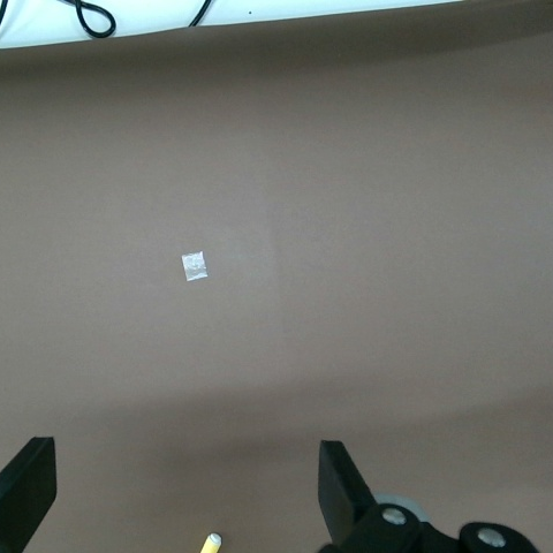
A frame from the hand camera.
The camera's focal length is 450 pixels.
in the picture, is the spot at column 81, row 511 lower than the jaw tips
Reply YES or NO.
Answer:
YES
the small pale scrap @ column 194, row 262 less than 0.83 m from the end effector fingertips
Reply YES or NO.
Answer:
YES
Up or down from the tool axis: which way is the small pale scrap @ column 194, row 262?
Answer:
up
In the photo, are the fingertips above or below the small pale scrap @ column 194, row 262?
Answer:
below
